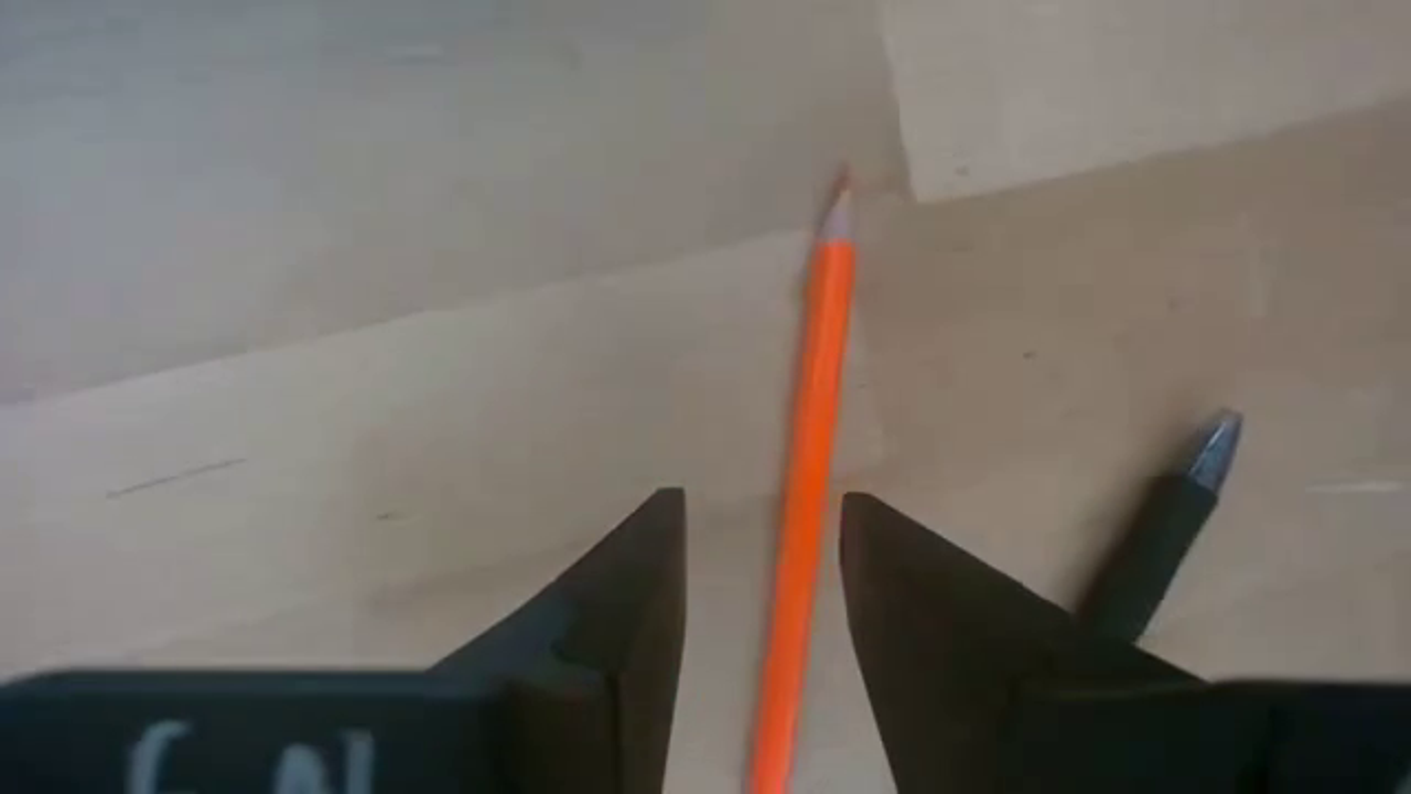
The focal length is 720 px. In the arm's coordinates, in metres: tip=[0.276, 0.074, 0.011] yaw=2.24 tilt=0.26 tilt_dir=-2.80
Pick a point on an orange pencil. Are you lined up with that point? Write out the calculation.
Orange pencil: pixel (810, 420)
Going straight down, the gripper lands at: (742, 472)
Offset right in the image ≈ 0.012 m
Offset up in the image ≈ 0.010 m
Image right, in the arm's axes = (cos(yaw), sin(yaw)) = (cos(2.24), sin(2.24)) = (-0.620, 0.784)
Image up, in the arm's axes = (-sin(yaw), cos(yaw)) = (-0.784, -0.620)
Move = offset right × image right + offset up × image up = 0.012 × (-0.620, 0.784) + 0.010 × (-0.784, -0.620) = (-0.015, 0.003) m
Target = tip + move = (0.276, 0.074) + (-0.015, 0.003) = (0.261, 0.077) m
Distance to move = √((-0.015)² + 0.003²) = 0.015 m
Lined up (within 0.02 m)? 0.015 < 0.02, so yes
